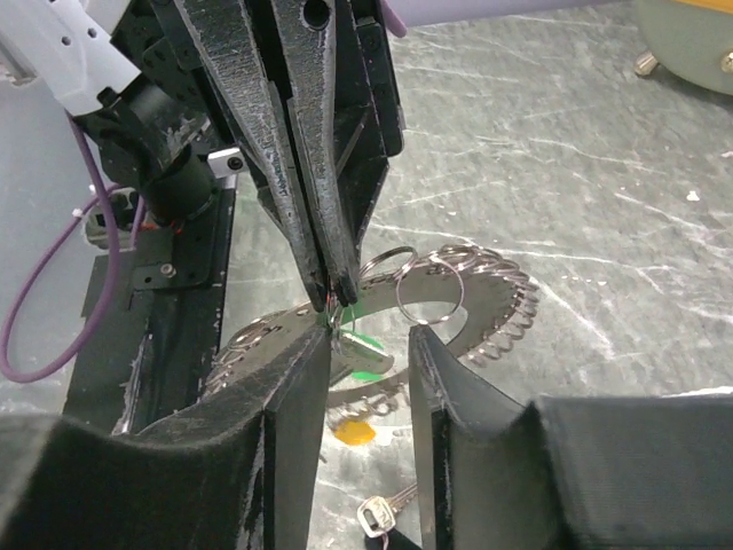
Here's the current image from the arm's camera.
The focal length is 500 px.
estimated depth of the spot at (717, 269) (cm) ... 40
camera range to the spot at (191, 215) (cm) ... 48
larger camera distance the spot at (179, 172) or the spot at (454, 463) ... spot at (179, 172)
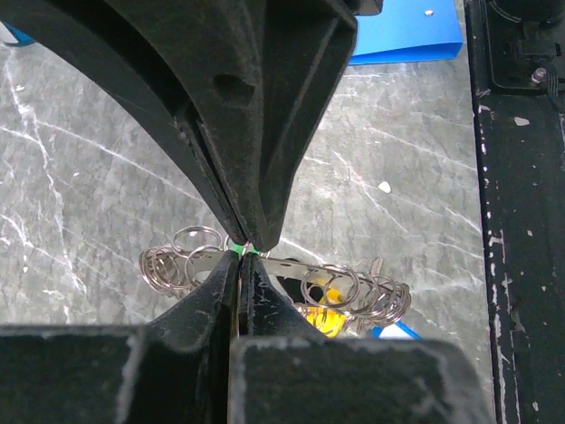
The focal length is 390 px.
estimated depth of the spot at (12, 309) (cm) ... 30
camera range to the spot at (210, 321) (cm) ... 8
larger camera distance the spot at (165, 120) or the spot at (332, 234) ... spot at (332, 234)
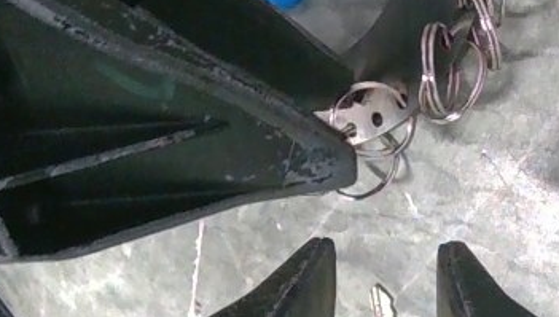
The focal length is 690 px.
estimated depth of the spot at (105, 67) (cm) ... 15
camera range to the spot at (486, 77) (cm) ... 17
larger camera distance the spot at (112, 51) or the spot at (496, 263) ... spot at (496, 263)
